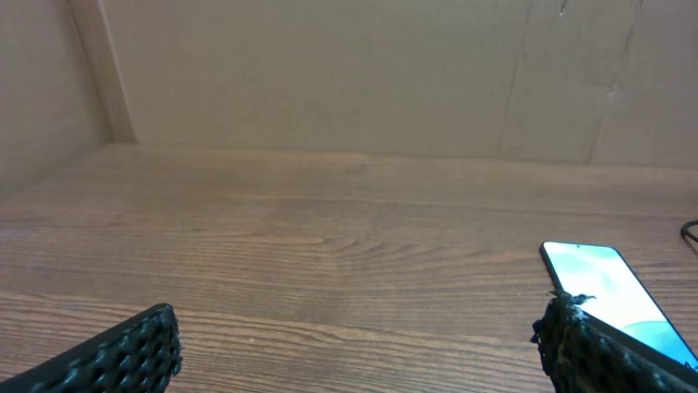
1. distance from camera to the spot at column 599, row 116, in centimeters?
Maybe 55.1 centimeters.
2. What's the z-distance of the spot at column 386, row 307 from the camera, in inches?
The depth is 12.6 inches.
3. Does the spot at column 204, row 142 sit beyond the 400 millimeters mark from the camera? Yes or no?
Yes
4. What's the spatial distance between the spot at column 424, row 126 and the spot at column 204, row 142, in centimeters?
40.5 centimeters or so.
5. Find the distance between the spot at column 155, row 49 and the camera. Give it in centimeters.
It's roughly 59.5 centimeters from the lens.
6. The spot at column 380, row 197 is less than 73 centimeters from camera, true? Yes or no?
Yes
